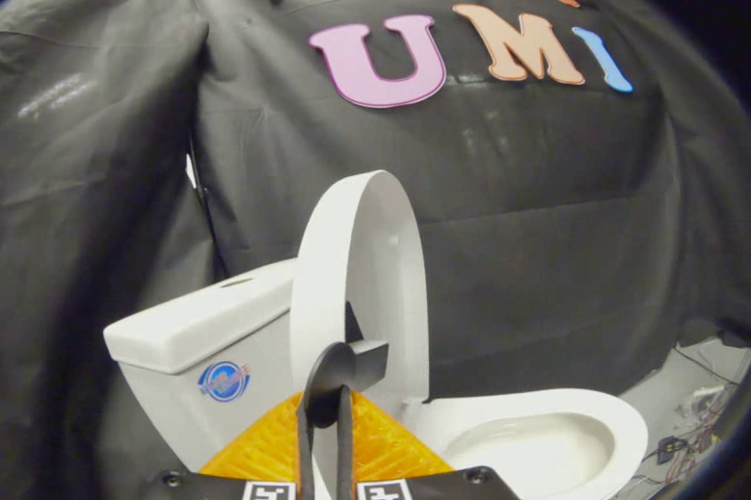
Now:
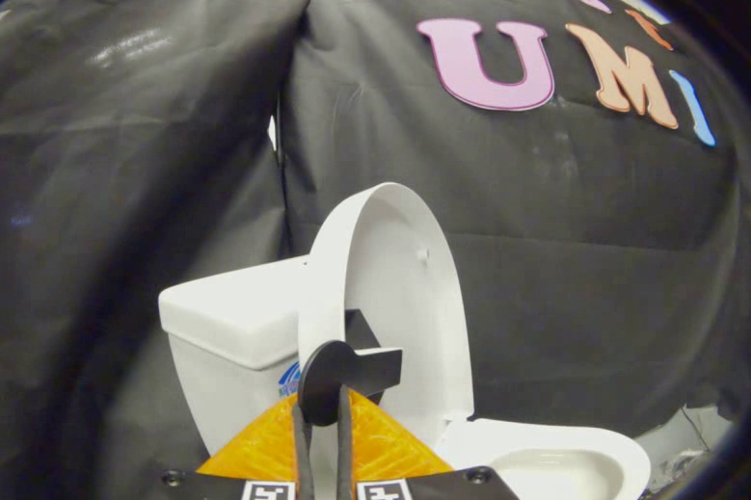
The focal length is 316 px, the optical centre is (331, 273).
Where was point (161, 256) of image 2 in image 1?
[109, 305]
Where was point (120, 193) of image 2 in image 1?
[62, 253]
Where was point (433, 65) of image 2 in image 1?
[328, 75]
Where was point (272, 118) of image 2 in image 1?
[187, 157]
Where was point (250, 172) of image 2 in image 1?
[175, 212]
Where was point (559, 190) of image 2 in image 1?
[469, 170]
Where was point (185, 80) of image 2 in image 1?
[97, 139]
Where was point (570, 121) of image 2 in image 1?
[467, 101]
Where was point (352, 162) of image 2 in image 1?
[265, 185]
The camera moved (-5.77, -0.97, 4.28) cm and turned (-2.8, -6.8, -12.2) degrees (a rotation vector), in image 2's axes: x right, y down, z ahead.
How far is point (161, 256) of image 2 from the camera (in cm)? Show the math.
Match in image 1: (109, 305)
Lens distortion: too large to triangulate
Estimated depth ≈ 39.0 cm
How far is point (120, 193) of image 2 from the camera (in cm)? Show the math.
Match in image 1: (62, 253)
Lens distortion: too large to triangulate
Estimated depth ≈ 30.5 cm
